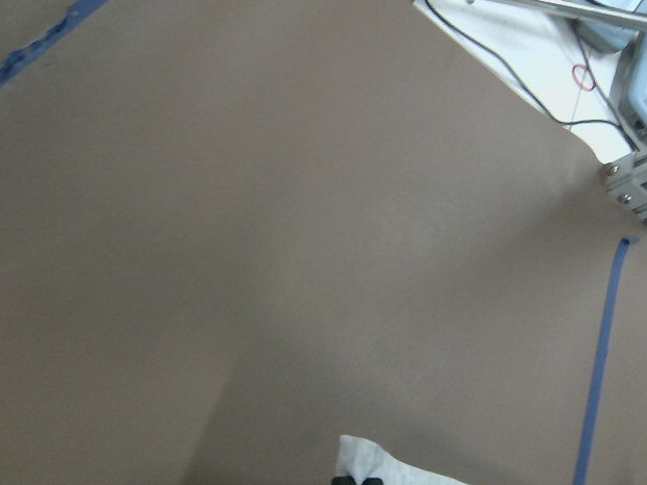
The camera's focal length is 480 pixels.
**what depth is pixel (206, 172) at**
26.4 centimetres.

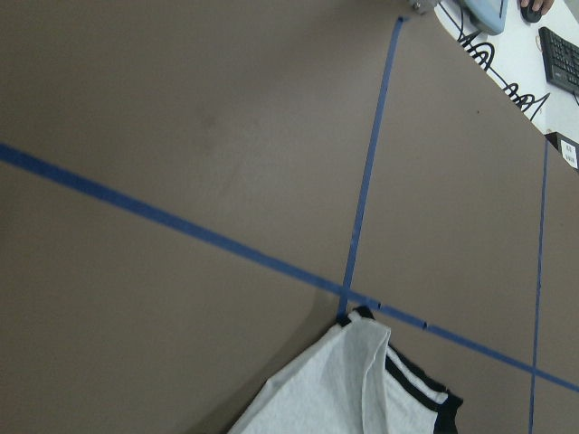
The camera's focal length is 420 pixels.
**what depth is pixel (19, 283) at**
24.0 centimetres.

